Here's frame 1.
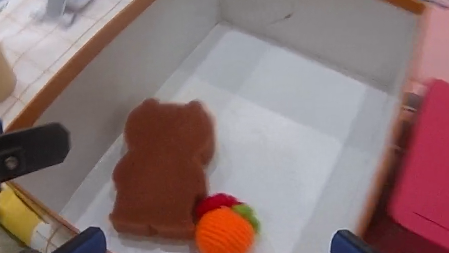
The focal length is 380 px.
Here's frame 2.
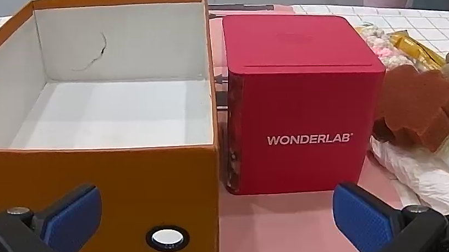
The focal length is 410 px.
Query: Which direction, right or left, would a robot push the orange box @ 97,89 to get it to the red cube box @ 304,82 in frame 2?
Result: right
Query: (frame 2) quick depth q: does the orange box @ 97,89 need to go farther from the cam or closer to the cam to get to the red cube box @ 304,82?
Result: closer
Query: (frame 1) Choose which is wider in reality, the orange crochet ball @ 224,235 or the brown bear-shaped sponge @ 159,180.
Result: brown bear-shaped sponge
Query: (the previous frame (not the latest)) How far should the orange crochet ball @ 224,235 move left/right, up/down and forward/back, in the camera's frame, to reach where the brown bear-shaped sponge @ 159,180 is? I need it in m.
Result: 0.048 left, 0.035 up and 0.026 forward
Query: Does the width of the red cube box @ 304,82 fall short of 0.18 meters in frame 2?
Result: yes
